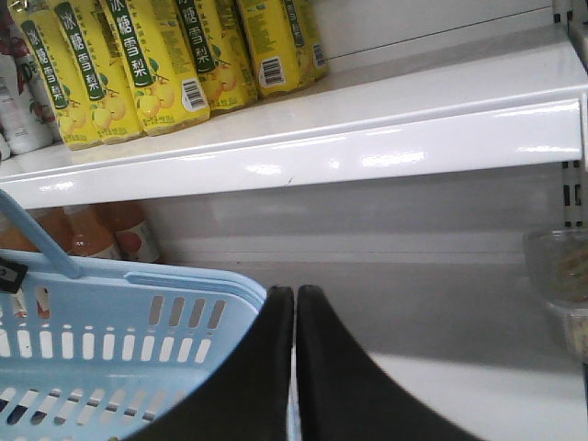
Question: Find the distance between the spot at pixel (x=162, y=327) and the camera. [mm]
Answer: Close to 323 millimetres.

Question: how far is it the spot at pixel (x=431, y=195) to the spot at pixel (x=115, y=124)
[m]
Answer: Straight line: 0.42 metres.

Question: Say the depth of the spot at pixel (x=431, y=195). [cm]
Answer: Looks like 64 centimetres.

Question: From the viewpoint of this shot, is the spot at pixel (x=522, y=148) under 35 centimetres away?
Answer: Yes

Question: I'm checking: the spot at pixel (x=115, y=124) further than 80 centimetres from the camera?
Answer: No

